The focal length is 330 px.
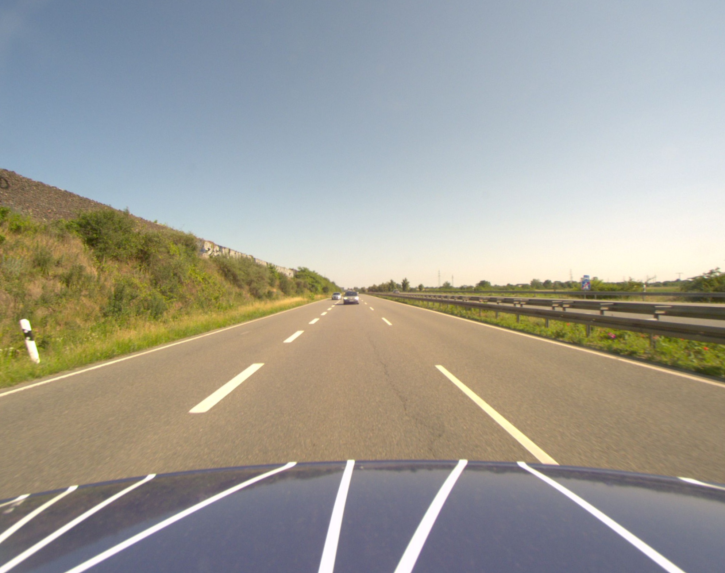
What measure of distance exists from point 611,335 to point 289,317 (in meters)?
17.7

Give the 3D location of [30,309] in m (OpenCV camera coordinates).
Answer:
(-10.51, 0.72, 10.11)

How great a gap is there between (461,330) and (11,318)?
14624 millimetres

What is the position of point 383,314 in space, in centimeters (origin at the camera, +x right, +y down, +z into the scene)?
(123, 174, 2025)

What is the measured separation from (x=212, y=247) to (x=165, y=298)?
65.9 ft

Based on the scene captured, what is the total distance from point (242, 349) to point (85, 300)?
27.2ft

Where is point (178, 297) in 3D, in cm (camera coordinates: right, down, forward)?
(-1123, 72, 1984)

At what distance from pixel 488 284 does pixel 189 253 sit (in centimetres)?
5352

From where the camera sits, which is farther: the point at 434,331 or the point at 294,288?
the point at 294,288

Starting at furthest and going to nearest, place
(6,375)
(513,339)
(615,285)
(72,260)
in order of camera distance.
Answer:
(615,285)
(72,260)
(513,339)
(6,375)

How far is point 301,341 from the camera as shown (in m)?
11.2

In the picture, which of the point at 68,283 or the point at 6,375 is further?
the point at 68,283

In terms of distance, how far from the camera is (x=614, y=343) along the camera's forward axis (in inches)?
337

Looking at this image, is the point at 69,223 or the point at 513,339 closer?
the point at 513,339

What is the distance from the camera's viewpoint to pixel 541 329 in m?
11.4

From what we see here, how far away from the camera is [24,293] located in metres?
10.9

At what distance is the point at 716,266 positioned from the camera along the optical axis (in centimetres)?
2749

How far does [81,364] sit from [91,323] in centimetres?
633

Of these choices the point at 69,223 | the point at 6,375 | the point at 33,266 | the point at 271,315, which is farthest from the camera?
the point at 271,315

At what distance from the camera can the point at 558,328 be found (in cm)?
1141

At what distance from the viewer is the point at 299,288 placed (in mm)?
64458

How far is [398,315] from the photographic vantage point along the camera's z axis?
62.8ft

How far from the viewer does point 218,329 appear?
15.6 metres
